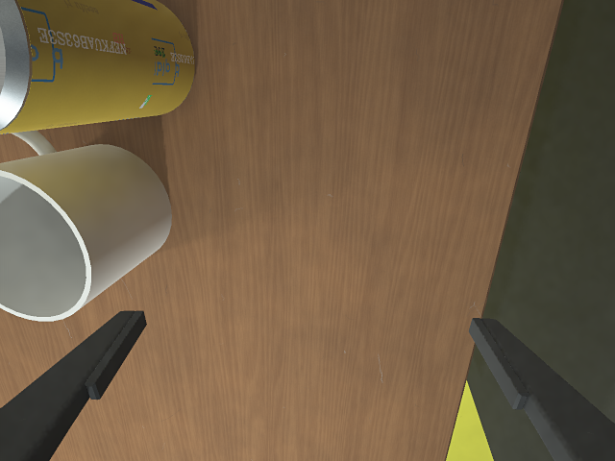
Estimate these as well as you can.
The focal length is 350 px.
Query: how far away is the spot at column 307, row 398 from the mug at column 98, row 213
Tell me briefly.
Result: approx 22.1 centimetres
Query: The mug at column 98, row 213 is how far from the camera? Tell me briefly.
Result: Looks like 19.1 centimetres.
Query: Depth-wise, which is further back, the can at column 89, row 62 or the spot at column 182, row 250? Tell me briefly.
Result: the spot at column 182, row 250
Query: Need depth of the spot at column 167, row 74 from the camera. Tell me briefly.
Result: It's 18.7 centimetres away.
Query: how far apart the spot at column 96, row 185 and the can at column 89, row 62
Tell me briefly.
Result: About 8.4 centimetres, straight-line.
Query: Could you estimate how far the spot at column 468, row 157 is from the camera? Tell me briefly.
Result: Its depth is about 21.1 centimetres.
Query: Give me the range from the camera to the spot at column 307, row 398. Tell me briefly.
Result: Depth: 30.3 centimetres.
